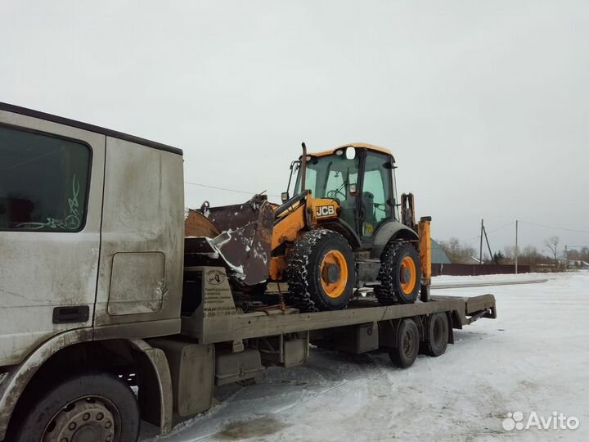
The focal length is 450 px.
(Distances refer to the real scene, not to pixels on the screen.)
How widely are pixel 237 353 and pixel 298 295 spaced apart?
121 cm

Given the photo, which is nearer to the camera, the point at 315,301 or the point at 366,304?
the point at 315,301

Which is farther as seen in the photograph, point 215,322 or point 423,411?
point 423,411

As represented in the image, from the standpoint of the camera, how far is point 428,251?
8188 millimetres

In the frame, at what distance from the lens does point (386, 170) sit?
296 inches

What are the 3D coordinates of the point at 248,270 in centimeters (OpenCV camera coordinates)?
(-47, 50, 454)

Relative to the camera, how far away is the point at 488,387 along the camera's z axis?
579cm

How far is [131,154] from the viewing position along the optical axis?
11.6 ft

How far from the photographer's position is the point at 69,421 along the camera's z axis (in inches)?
118

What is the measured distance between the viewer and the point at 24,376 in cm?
277

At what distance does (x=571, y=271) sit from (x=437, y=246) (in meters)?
18.2

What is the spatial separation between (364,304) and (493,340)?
3.53 m

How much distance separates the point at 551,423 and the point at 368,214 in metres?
3.56

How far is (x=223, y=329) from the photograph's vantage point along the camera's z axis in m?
4.03

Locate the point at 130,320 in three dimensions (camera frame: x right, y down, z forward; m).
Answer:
(-1.23, 0.75, 3.38)

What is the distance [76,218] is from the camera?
3.14m

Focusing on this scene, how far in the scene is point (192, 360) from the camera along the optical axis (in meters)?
3.80

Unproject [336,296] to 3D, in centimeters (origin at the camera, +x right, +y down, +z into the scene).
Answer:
(53, 96, 570)

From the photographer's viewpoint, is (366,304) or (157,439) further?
(366,304)

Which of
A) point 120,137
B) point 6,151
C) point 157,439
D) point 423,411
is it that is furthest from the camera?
point 423,411

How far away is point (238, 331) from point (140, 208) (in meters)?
1.48

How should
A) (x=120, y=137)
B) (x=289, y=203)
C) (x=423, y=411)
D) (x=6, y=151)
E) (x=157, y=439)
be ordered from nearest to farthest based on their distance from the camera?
1. (x=6, y=151)
2. (x=120, y=137)
3. (x=157, y=439)
4. (x=423, y=411)
5. (x=289, y=203)

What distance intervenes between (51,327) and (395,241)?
533 centimetres
